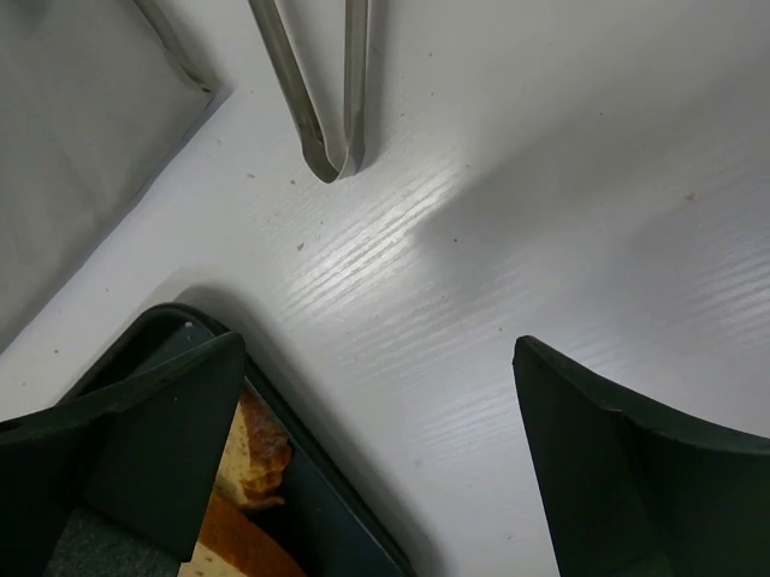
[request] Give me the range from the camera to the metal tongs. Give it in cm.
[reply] From the look of it, the metal tongs are 20.7 cm from the camera.
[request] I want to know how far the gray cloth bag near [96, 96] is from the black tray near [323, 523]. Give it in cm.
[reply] As the crow flies, the gray cloth bag near [96, 96] to the black tray near [323, 523] is 27.2 cm.
